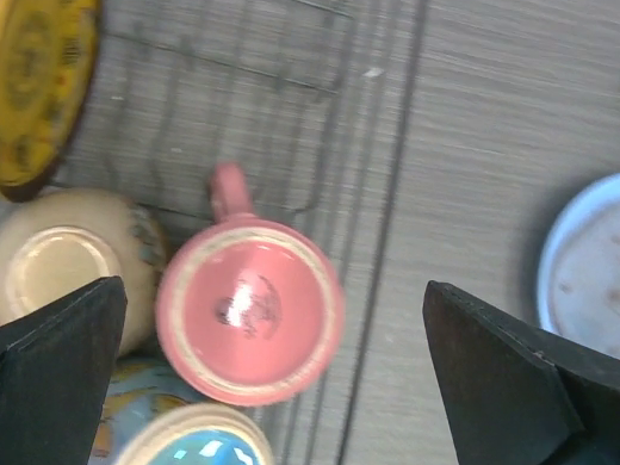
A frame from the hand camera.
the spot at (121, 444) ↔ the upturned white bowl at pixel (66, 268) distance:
97 mm
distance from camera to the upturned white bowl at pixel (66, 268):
264 mm
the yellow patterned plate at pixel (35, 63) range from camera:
269 mm
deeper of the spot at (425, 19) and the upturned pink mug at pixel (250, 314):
The spot at (425, 19)
